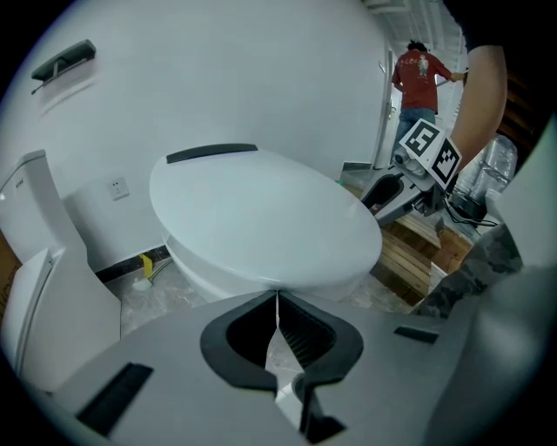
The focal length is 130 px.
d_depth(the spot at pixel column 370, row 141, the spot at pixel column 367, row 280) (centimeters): 70.5
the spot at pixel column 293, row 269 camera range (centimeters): 11.5
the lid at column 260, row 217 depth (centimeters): 14.8
